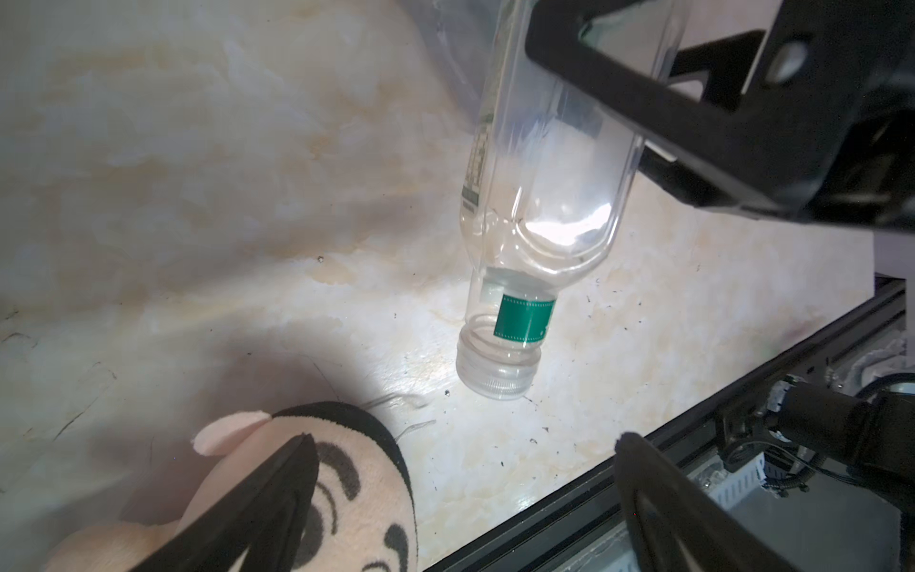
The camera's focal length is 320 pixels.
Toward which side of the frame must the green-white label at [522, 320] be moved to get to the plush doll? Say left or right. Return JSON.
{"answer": "left"}

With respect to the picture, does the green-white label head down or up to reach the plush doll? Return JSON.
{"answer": "down"}

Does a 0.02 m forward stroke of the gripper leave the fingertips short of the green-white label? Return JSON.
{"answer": true}

